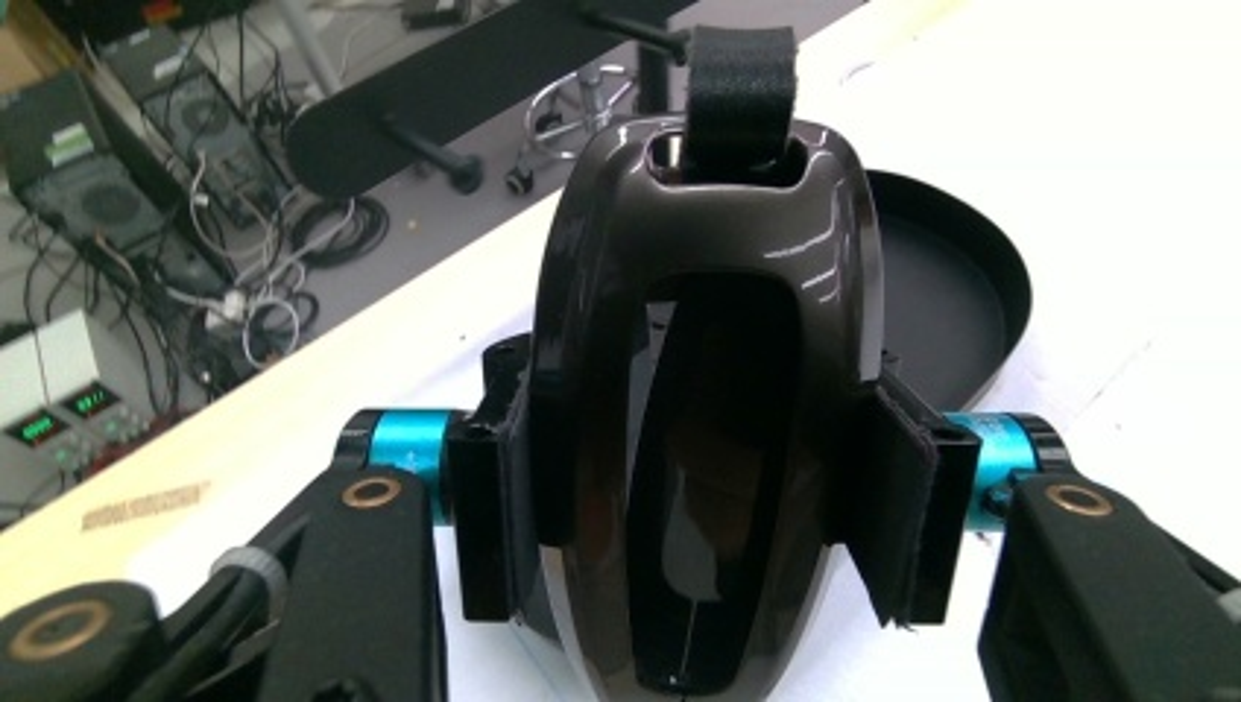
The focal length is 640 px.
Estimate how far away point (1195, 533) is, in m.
0.25
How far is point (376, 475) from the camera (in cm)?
7.0
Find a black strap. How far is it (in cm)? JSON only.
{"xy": [741, 71], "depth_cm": 7.3}
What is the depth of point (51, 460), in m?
1.10
